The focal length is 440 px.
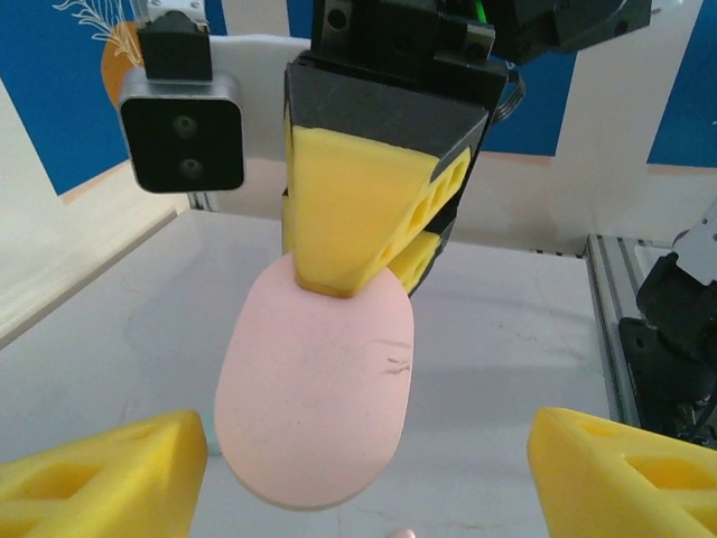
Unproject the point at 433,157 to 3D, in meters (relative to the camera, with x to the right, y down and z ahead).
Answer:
(0.017, -0.025, 0.102)

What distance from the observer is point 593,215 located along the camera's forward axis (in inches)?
27.38

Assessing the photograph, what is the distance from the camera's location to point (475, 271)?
25.27 inches

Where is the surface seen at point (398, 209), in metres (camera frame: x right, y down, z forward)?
(0.009, -0.013, 0.100)

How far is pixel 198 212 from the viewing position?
0.83m

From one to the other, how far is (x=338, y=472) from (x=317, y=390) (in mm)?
16

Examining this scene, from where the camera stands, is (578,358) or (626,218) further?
(626,218)

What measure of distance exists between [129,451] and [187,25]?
0.14m

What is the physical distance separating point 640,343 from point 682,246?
0.17 meters

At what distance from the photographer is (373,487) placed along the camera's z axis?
385mm

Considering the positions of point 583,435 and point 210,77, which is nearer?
point 583,435

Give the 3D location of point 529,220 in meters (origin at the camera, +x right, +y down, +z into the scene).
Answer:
(0.282, -0.077, 0.732)

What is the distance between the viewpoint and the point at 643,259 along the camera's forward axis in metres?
0.65

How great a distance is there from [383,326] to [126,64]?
78.3cm

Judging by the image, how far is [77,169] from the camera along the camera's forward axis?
64.0 centimetres

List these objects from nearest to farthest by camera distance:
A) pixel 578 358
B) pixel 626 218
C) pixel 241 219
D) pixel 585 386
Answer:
pixel 585 386 < pixel 578 358 < pixel 626 218 < pixel 241 219

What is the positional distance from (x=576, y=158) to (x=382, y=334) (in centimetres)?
66.6

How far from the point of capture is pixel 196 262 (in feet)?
2.27

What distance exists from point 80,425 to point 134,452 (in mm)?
473

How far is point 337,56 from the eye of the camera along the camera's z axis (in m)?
0.14

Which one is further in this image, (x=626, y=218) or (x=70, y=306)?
(x=626, y=218)

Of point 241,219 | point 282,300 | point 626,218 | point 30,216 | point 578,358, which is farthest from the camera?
point 241,219

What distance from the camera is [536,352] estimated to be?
506 millimetres
